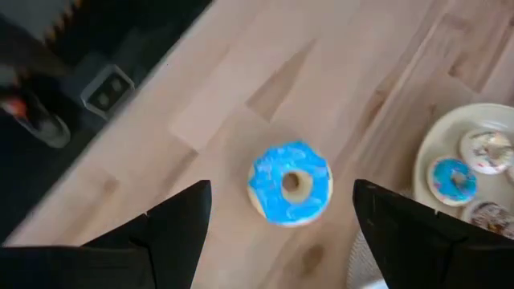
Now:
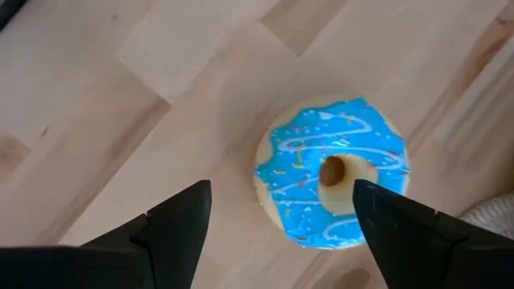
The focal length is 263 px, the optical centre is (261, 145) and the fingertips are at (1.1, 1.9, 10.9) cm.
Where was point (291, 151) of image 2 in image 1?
[264, 170]
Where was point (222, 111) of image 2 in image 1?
[227, 154]
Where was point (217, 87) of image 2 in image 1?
[223, 141]
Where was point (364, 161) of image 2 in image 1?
[305, 173]
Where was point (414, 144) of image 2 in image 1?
[340, 165]
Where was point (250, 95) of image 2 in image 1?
[242, 144]
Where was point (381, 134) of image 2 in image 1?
[311, 158]
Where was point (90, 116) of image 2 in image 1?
[154, 162]
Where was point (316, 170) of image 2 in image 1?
[279, 179]
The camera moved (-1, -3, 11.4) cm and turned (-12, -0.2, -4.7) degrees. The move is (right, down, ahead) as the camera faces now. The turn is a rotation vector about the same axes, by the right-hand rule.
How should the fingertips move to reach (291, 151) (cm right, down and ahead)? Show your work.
Match in image 1: (264, 170)
Lens distortion: small
Corrected for the turn = (264, 170) rotated by (12, 0.2, 4.7) degrees = (265, 115)
Shift in y = 115 − 151 = -36 px
Pixels from centre = 115 − 145 = -30 px
Depth = (focal length × move down − pixels from centre × move ahead) / shift = (263 × (-3) − (-30) × 11.4) / (-36) = (-789 − (-342)) / (-36) = -447 / (-36) = 12.4 cm
Right of the camera = (x − centre x) × depth / focal length = (291 − 261) × 12.4 / 263 = 1.4 cm
Down from the camera = (y − centre y) × depth / focal length = (151 − 145) × 12.4 / 263 = 0.3 cm
From the fingertips = (right, down, depth) − fingertips = (1.4, 0.3, 12.4) − (1.1, 1.9, 10.9) = (0.3, -1.6, 1.5) cm
Between the fingers? no
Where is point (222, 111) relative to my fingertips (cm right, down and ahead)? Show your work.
Match in image 1: (227, 154)
Lens distortion: small
Corrected for the turn = (227, 154) rotated by (12, 0.2, 4.7) degrees = (229, 96)
Shift in y = 96 − 111 = -15 px
Pixels from centre = 96 − 145 = -49 px
Depth = (focal length × move down − pixels from centre × move ahead) / shift = (263 × (-3) − (-49) × 11.4) / (-15) = (-789 − (-558.6)) / (-15) = -230.4 / (-15) = 15.4 cm
Right of the camera = (x − centre x) × depth / focal length = (222 − 261) × 15.4 / 263 = -2.3 cm
Down from the camera = (y − centre y) × depth / focal length = (111 − 145) × 15.4 / 263 = -2.0 cm
From the fingertips = (right, down, depth) − fingertips = (-2.3, -2.0, 15.4) − (1.1, 1.9, 10.9) = (-3.4, -3.9, 4.5) cm
Between the fingers? no
